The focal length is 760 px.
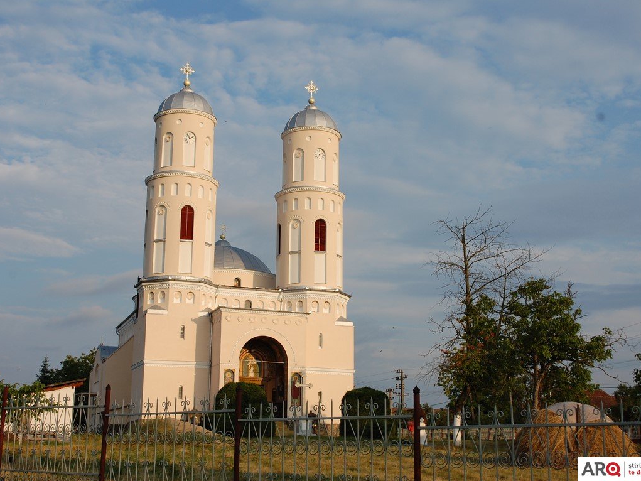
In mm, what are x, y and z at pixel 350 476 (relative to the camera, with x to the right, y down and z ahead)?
(480, 3851, 12415)

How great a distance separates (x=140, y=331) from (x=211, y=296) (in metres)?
3.64

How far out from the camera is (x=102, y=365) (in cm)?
3796

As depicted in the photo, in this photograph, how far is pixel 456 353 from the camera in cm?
2355

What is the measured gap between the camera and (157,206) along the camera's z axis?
35.9m

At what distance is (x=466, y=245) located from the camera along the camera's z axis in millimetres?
25721

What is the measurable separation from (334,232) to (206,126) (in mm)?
8233

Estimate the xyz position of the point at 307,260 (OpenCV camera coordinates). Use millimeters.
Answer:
(-648, 968, 37307)

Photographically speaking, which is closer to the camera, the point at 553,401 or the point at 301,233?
the point at 553,401

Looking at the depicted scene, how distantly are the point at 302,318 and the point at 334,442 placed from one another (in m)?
24.0

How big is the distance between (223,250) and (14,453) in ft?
95.5

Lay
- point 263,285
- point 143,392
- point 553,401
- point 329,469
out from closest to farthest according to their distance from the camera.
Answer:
point 329,469 < point 553,401 < point 143,392 < point 263,285

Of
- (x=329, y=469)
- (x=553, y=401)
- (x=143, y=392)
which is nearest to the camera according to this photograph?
(x=329, y=469)

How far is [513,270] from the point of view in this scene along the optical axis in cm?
2523

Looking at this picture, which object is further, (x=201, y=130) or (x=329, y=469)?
(x=201, y=130)

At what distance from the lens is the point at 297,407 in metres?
11.7

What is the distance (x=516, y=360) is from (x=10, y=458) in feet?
48.4

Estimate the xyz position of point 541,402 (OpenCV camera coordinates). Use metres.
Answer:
(6.79, 4.97, 23.53)

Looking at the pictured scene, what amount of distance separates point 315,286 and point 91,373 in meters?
15.0

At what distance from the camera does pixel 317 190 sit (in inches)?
1502

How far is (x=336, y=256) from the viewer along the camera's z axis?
37892mm

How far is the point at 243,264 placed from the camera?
4094 cm

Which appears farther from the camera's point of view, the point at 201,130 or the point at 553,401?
the point at 201,130
